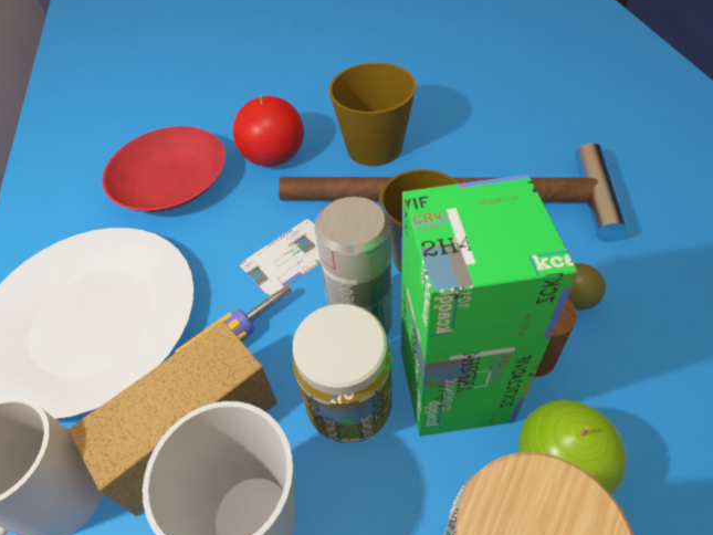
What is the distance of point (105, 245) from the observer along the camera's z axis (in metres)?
0.54

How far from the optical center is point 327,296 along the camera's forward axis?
42.7 centimetres

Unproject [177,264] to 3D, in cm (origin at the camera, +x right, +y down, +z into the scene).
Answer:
(-17.0, -0.3, 51.1)

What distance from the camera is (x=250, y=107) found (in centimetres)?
56.6

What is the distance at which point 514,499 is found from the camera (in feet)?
0.82

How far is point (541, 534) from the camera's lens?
0.791ft

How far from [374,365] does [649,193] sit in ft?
1.22

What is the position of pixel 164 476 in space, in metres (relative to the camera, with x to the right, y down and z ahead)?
(-0.114, 0.124, 0.324)

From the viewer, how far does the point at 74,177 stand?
2.041 ft

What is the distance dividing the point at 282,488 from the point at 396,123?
0.35 meters

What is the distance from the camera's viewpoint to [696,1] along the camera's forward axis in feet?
6.70

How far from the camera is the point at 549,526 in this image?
24.3cm

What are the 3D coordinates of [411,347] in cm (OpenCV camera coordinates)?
(3.8, 5.5, 38.0)

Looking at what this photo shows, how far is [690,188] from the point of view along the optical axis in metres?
0.56

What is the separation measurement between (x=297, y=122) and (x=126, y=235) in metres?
0.21

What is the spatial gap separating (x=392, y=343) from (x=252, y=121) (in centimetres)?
27.2

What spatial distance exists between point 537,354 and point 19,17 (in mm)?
1455

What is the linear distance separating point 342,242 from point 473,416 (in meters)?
0.16
